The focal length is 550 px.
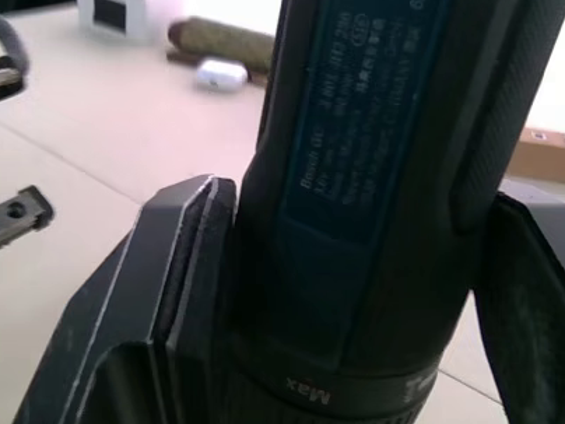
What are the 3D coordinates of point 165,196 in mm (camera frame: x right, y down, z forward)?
(-17, -2, 81)

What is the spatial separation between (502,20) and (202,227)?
0.044 metres

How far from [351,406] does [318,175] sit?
3.8 cm

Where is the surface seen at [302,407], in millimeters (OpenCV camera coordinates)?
(3, 30, 88)

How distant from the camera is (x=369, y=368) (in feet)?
0.270

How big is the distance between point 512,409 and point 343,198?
3.6 cm

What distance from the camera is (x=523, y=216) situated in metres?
0.074

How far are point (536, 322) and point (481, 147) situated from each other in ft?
0.072

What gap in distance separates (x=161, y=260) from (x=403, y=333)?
3.6cm

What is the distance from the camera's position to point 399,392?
87mm

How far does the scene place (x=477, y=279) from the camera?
0.086 metres

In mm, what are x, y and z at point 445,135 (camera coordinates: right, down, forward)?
(19, -9, 64)

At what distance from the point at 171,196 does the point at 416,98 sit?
0.038 metres

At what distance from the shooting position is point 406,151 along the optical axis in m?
0.065

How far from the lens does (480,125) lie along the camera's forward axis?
65 millimetres

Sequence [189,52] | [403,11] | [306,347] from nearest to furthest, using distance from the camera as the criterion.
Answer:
[403,11] → [306,347] → [189,52]

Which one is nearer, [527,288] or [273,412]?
[527,288]

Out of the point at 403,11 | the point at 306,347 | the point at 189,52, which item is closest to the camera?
the point at 403,11

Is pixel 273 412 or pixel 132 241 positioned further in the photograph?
pixel 273 412

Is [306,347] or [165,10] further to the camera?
[165,10]

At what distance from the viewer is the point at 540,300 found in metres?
0.067

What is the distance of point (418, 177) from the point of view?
67 millimetres

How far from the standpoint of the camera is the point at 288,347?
0.083m
